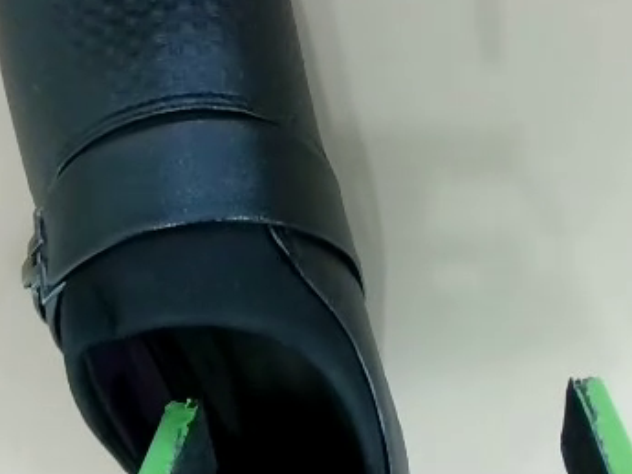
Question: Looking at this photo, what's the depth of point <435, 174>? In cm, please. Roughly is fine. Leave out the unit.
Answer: 21

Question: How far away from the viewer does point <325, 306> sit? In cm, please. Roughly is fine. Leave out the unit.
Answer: 13

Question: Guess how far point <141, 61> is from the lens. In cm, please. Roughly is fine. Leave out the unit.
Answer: 13

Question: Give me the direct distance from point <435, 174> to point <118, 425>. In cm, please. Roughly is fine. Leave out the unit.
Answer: 13

